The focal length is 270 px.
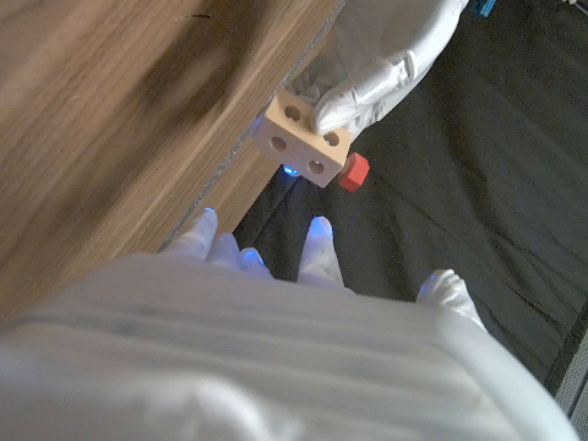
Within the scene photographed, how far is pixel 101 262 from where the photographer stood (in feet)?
0.953

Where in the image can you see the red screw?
[354, 174]

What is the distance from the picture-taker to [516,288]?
67.5 centimetres

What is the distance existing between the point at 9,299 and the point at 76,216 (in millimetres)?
78

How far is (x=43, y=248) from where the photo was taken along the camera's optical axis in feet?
0.716

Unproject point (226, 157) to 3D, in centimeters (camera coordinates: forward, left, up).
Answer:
(40.3, 10.0, 8.5)

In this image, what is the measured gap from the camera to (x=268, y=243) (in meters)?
0.661

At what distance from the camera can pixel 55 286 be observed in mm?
252

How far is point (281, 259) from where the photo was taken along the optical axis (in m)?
0.656

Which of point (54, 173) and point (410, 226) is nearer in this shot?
point (54, 173)

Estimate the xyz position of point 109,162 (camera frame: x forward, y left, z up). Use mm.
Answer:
(229, 154, 44)

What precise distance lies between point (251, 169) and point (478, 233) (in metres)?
0.589

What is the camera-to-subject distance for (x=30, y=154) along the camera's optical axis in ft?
0.566

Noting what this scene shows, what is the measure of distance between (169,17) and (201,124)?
0.111 meters

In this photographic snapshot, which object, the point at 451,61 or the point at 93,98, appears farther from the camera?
the point at 451,61

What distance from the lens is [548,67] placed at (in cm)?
78.4

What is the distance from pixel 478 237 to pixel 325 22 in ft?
1.936

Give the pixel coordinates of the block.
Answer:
[305, 140]

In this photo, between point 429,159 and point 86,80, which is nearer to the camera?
point 86,80
